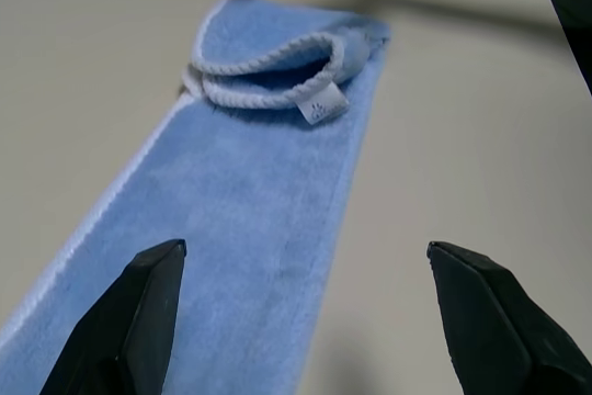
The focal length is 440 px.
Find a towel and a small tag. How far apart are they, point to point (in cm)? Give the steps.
Towel: pixel (242, 171), depth ≈ 24.2 cm
Small tag: pixel (328, 103), depth ≈ 26.6 cm
Offset in the image plane ≈ 6.7 cm
Depth offset = 26.6 − 24.2 = 2.4 cm
Distance = √(offset in the image plane² + depth offset²) = √(6.7² + 2.4²) = 7.1 cm
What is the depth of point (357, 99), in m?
0.293
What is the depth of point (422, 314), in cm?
19.3
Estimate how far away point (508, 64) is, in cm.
34.1
